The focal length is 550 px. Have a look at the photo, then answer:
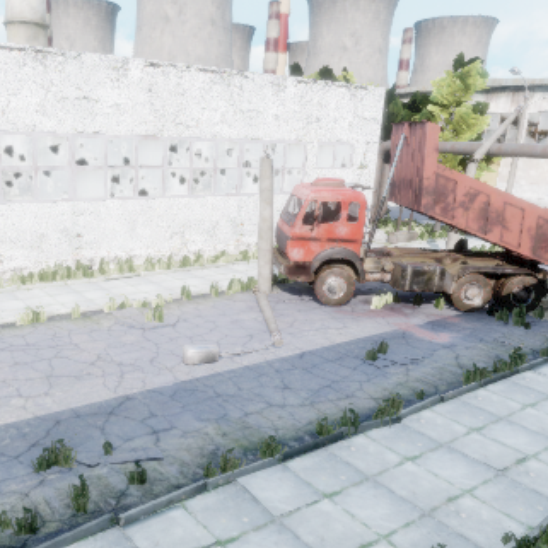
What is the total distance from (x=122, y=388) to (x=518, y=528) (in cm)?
720

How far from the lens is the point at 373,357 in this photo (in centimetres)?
1399

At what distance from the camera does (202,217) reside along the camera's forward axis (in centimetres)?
2382

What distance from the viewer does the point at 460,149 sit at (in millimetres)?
28156

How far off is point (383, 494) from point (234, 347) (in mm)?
6151

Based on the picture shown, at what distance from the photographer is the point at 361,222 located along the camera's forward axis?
17.7 metres

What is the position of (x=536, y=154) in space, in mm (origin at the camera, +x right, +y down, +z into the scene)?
(10815, -5043, 25793)

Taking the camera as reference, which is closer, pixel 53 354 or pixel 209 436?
pixel 209 436

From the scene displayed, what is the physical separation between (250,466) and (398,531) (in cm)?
227

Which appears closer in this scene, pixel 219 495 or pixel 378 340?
pixel 219 495

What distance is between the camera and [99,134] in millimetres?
19795

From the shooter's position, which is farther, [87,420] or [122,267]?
[122,267]

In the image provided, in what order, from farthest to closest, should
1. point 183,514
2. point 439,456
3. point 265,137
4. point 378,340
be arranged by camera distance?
1. point 265,137
2. point 378,340
3. point 439,456
4. point 183,514

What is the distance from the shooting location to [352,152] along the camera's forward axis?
29.4 m

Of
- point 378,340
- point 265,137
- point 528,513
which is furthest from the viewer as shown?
point 265,137

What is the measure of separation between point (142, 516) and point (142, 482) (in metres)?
0.74

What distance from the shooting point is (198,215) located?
23669 mm

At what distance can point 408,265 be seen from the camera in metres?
18.2

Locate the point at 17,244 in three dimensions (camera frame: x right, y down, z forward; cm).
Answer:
(-928, -106, 1848)

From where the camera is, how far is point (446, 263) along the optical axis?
19.2m

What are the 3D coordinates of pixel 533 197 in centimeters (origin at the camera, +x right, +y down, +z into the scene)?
(1997, -604, 4813)

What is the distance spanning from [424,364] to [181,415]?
21.8 feet

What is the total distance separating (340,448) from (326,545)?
256 centimetres
